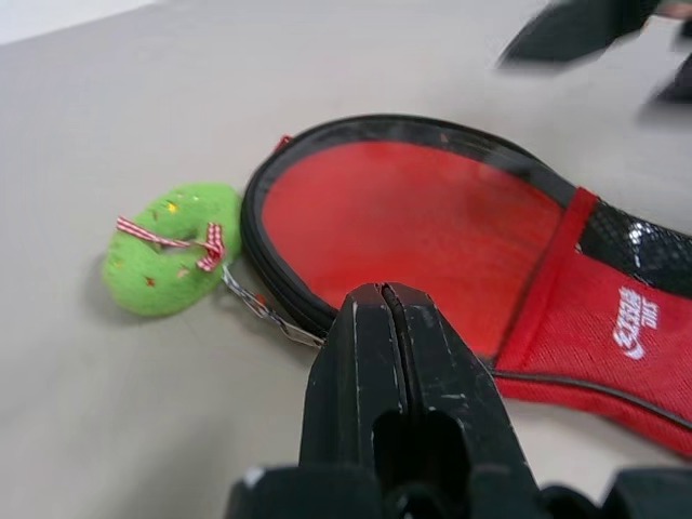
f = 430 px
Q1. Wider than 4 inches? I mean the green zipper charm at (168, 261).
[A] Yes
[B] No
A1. B

